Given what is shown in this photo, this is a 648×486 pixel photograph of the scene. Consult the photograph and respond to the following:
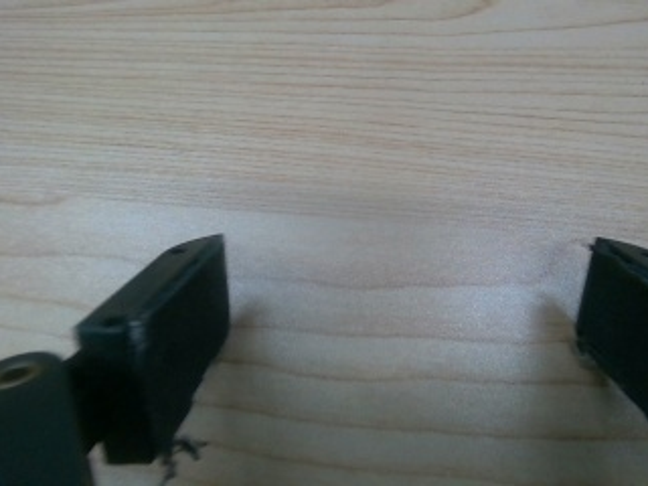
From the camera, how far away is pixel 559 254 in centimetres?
10.4

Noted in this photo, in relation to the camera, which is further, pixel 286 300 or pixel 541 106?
pixel 541 106

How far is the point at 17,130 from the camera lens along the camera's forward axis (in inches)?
5.41

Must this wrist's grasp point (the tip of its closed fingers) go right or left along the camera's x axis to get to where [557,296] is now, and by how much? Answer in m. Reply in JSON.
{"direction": "right", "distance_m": 0.037}

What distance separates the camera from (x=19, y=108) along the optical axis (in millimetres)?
142

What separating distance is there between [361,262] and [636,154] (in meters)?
0.084

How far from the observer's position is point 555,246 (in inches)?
4.15

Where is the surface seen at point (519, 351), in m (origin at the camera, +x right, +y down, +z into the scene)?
(0.044, 0.024, 0.094)

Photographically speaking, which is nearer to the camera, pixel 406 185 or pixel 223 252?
pixel 223 252

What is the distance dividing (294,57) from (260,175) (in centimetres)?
4.8

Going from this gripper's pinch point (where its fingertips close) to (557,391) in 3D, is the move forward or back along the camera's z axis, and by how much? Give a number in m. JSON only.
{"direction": "back", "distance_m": 0.022}

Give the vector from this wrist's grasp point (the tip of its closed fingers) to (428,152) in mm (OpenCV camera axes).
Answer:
(11, -32, 11)

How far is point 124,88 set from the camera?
0.143 m

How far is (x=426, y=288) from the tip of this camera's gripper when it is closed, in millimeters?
11

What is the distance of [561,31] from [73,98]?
160 mm

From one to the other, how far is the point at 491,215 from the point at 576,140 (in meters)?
0.038

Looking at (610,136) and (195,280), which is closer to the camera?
(195,280)

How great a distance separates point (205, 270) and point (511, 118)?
0.320 feet

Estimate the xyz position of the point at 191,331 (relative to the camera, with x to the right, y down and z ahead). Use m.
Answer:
(-0.022, 0.015, 0.077)

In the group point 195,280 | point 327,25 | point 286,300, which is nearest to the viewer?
point 195,280

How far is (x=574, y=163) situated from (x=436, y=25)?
68mm

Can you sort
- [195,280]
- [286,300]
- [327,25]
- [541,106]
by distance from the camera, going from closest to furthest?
[195,280], [286,300], [541,106], [327,25]

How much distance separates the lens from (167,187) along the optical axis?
0.123 m

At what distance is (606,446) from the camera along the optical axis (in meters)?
0.084

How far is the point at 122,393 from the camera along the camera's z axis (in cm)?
6.3

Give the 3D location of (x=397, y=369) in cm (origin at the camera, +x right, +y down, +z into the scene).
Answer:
(1.6, 2.8, 9.5)

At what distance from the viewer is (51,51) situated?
154mm
